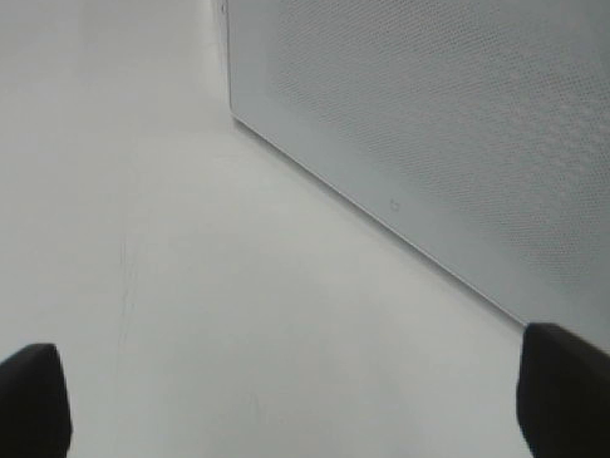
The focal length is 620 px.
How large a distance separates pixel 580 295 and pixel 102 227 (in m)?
0.33

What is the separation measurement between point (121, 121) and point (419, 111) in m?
0.28

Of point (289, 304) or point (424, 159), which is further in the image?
point (289, 304)

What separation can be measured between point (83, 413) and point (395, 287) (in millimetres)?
220

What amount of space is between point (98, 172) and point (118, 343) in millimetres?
159

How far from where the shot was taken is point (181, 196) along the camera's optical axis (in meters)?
0.48

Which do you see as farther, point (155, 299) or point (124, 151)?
point (124, 151)

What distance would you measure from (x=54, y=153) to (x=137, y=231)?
112 mm

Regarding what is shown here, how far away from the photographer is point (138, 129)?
530 mm

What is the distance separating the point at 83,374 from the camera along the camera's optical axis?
0.38 metres

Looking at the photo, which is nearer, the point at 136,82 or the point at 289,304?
the point at 289,304

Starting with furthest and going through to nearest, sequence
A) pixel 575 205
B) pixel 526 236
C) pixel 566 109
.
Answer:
pixel 526 236 > pixel 575 205 > pixel 566 109

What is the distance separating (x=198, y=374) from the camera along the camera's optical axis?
1.278ft

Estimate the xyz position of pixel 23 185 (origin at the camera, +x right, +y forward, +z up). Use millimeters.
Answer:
(-219, 482, 34)

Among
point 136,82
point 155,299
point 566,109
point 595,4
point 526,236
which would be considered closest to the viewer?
point 595,4

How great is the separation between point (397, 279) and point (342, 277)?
1.57 inches

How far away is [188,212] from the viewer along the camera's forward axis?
47.4 centimetres

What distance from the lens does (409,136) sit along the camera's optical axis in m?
0.39

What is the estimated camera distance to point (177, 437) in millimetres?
363

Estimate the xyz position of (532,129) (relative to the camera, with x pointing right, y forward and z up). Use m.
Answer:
(0.118, 0.323, 0.051)

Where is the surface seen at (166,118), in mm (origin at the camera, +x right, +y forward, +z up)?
(-122, 542, 97)

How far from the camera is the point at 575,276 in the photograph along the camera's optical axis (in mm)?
358

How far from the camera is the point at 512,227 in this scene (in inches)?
14.63
